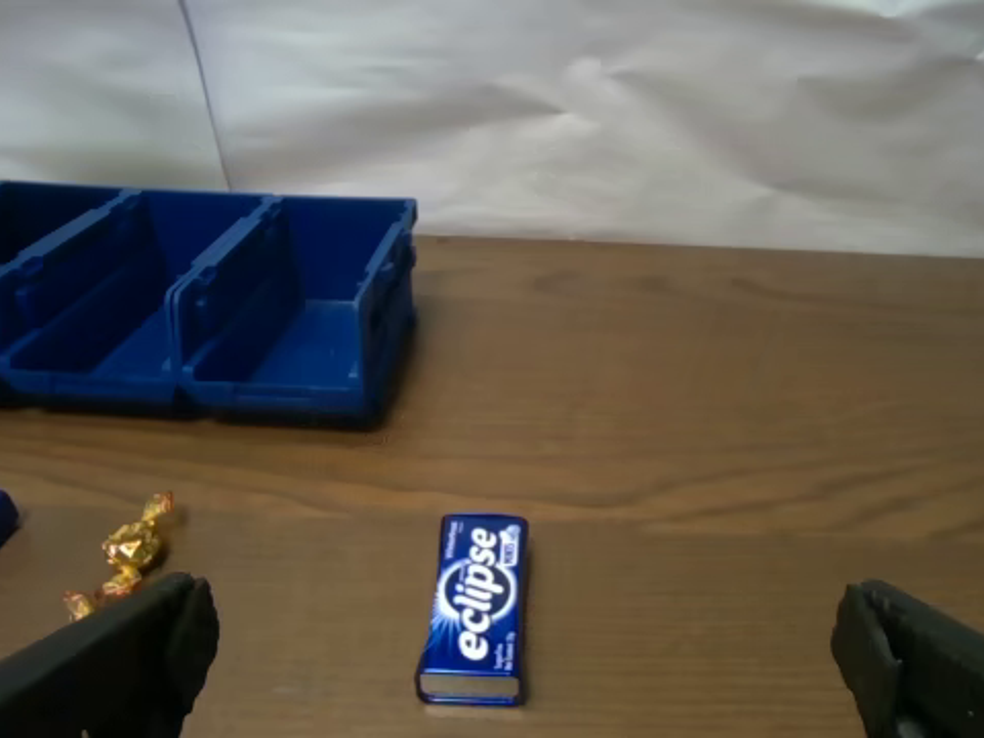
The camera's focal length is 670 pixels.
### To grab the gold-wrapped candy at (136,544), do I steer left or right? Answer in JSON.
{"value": "left"}

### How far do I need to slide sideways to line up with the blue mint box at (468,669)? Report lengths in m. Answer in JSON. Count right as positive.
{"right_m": -0.025}

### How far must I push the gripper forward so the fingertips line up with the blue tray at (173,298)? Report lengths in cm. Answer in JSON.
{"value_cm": 24.2}

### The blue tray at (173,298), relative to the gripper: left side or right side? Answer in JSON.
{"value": "left"}

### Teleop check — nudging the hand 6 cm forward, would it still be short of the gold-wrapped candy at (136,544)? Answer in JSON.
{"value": true}

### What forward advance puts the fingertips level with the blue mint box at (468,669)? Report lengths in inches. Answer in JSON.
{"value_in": 3.5}

